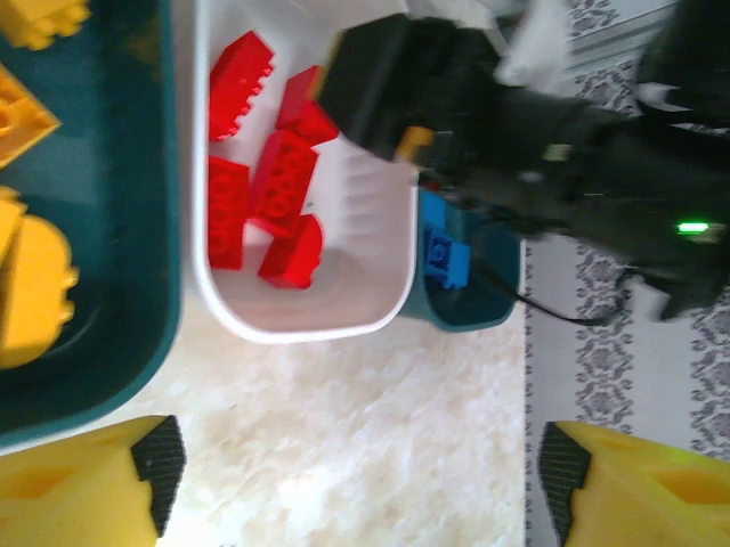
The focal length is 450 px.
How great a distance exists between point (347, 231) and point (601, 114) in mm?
203

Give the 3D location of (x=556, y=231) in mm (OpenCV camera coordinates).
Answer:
(88, -20, 199)

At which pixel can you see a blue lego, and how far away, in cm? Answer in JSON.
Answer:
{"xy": [445, 253], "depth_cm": 39.2}

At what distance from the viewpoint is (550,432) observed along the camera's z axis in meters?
0.09

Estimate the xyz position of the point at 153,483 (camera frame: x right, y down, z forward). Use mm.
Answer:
(-38, 38, 83)

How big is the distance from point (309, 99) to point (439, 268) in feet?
0.58

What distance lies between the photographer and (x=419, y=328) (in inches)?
17.00

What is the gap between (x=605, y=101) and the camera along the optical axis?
1.962ft

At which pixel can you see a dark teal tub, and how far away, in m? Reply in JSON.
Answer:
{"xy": [171, 228], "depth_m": 0.197}

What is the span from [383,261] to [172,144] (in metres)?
0.17

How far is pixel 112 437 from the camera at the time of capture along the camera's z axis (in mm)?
79

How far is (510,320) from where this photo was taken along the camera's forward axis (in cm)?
56.3

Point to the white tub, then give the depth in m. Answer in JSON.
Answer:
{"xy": [297, 331], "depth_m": 0.256}

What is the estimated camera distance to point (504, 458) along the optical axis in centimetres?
55.7

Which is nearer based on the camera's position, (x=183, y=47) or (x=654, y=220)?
(x=654, y=220)

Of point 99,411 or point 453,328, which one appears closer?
point 99,411

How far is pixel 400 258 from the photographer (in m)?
0.32

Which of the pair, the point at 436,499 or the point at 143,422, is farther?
the point at 436,499

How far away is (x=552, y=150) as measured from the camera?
18.0 centimetres

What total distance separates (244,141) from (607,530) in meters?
0.28
